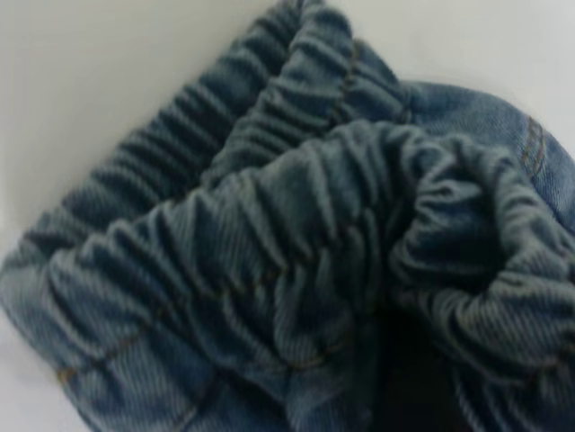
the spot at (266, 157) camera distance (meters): 0.129
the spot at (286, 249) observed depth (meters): 0.114
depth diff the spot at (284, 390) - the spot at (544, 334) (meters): 0.021
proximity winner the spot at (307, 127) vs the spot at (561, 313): spot at (561, 313)
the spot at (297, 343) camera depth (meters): 0.114
